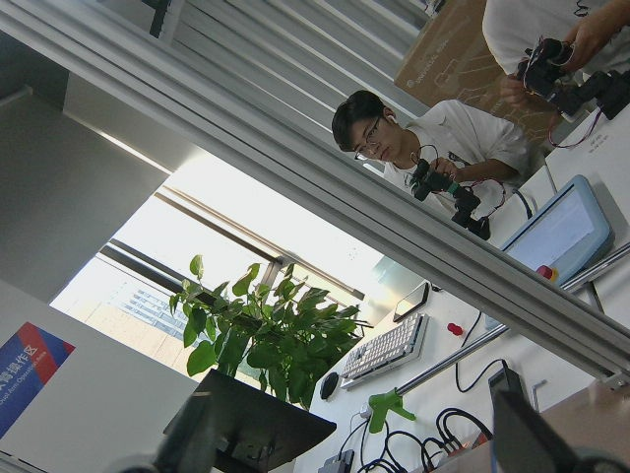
(1) Give the 3D distance separating point (563, 27) and point (92, 332).
Solution: 2629 mm
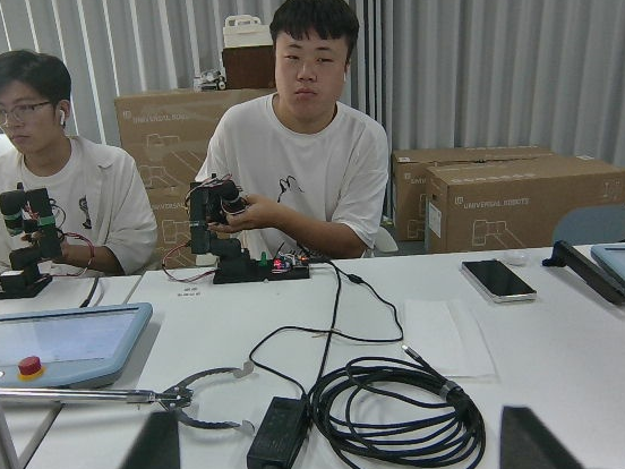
(2) Give the 3D distance separating point (310, 445) and point (591, 178).
Solution: 2468 mm
